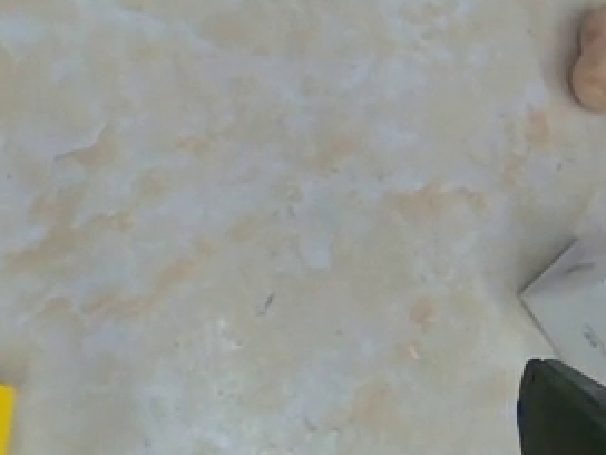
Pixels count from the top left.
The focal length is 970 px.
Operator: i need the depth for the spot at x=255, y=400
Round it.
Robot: 38 centimetres
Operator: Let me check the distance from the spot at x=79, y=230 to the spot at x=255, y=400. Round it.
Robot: 10 centimetres
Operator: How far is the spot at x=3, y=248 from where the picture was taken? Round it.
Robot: 35 centimetres
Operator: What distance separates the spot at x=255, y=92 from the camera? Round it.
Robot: 41 centimetres
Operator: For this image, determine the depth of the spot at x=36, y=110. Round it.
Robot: 37 centimetres
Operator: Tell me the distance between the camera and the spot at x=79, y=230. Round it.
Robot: 36 centimetres
